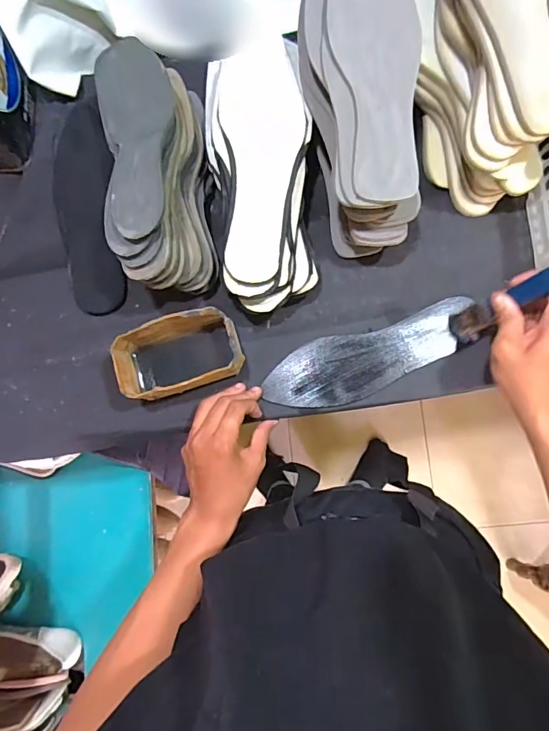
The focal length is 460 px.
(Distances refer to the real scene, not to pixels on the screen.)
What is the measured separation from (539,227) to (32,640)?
3.084 feet

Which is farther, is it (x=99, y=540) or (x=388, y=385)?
(x=99, y=540)

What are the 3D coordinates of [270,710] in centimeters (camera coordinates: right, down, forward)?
(-0.2, 16.1, 21.5)

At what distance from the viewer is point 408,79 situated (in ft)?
1.433

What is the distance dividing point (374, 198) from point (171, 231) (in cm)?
19.4

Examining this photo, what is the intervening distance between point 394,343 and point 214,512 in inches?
10.71

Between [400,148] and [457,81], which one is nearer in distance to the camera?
[400,148]

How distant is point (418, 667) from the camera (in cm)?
23.4

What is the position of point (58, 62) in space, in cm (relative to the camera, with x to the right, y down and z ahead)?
(-26.0, -36.4, 55.1)

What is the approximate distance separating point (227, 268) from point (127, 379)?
159 millimetres

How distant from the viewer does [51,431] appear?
0.543 m

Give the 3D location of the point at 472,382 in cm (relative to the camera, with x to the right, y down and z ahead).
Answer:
(21.8, 1.9, 50.7)

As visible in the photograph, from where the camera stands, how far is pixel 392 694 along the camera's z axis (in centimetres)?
21.9

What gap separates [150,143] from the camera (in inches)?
17.48

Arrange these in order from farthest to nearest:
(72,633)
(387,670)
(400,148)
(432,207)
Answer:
(72,633) > (432,207) > (400,148) > (387,670)

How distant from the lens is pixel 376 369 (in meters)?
0.526

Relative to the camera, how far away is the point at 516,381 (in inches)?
16.20

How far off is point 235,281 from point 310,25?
25.6 centimetres

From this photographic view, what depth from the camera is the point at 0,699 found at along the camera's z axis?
0.676 metres

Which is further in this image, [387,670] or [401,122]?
[401,122]

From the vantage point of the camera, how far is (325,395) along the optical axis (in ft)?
1.723

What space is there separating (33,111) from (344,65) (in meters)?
0.377

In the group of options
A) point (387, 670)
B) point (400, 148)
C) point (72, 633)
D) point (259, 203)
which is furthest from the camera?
point (72, 633)
